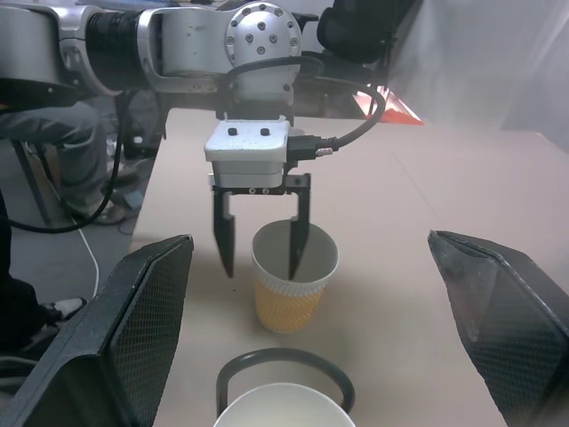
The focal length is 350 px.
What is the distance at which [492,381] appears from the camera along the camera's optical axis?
74mm

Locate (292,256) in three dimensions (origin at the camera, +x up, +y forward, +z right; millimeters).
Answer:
(-33, 289, 9)

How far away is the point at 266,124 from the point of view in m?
0.244

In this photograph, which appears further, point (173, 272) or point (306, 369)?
point (306, 369)

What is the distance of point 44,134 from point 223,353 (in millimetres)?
1061

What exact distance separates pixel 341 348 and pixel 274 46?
0.835ft

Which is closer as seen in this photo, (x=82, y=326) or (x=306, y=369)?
(x=82, y=326)

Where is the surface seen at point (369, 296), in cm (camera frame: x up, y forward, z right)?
(-8.3, 36.6, 9.1)

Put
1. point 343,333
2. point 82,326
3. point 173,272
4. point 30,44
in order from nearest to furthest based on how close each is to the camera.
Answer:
point 82,326, point 173,272, point 30,44, point 343,333

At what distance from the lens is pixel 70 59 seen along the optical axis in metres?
0.248

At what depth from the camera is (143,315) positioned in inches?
2.68

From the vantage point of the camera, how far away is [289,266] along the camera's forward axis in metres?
0.294

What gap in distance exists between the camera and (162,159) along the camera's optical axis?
517mm

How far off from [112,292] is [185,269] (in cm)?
2.8

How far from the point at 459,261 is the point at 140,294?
73mm

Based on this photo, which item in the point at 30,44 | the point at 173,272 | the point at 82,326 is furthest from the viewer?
the point at 30,44

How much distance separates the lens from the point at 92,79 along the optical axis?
258 mm

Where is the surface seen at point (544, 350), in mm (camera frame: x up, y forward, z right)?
(-23, 61, 46)

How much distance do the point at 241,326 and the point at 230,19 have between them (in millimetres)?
249

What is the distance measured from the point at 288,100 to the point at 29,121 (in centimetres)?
105.7

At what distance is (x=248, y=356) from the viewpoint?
0.299 m

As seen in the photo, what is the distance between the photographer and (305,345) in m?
0.315

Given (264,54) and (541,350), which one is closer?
(541,350)
